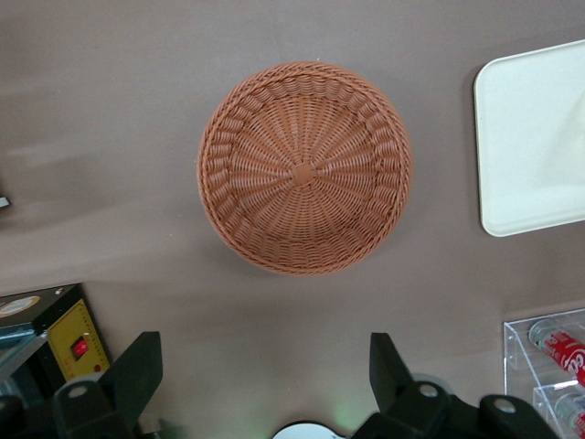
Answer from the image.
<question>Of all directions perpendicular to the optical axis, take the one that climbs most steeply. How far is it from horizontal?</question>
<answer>16°</answer>
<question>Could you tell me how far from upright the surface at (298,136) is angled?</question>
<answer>88°</answer>
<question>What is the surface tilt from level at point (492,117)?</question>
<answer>1°</answer>
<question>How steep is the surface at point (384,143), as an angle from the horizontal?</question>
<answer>59°</answer>
